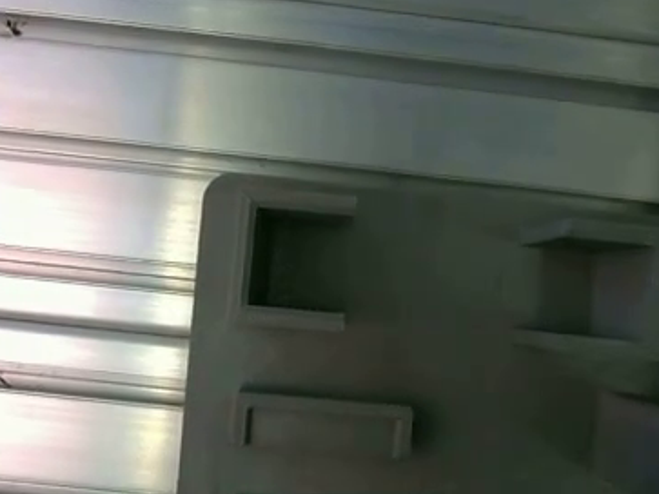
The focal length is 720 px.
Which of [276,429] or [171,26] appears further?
[171,26]

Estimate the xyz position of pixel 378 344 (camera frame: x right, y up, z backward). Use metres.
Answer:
(0.016, -0.033, -0.242)

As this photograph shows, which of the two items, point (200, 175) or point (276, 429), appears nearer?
point (276, 429)

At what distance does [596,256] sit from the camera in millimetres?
244

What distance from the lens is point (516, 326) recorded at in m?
0.25

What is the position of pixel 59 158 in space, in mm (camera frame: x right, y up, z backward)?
(-93, 30, -245)

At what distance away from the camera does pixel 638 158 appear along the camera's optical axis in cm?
25.8

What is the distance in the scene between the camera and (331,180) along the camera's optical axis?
25.1cm

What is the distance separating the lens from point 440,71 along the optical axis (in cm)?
25.6

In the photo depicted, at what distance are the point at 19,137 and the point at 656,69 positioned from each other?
0.22m

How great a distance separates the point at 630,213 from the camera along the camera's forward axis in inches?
10.14

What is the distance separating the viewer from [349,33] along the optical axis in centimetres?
25.4

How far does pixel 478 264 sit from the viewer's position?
24.6 cm

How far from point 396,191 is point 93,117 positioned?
10.6 cm

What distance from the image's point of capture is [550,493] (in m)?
0.24

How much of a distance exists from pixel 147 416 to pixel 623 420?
162 mm

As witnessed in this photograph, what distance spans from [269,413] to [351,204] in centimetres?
7.4

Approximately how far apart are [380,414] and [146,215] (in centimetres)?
10.4

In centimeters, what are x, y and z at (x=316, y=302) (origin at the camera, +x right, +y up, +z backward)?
(-0.4, -1.9, -24.1)

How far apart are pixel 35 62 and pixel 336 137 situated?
10.6cm
